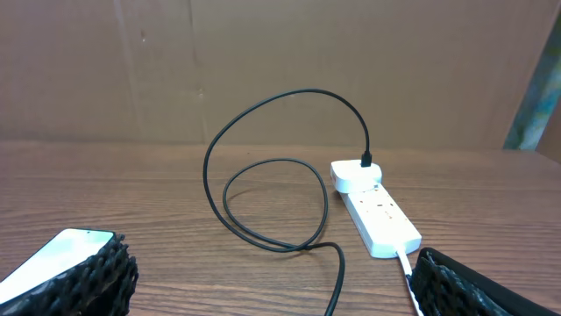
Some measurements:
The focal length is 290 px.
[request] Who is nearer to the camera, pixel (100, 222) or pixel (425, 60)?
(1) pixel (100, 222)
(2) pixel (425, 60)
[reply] (1) pixel (100, 222)
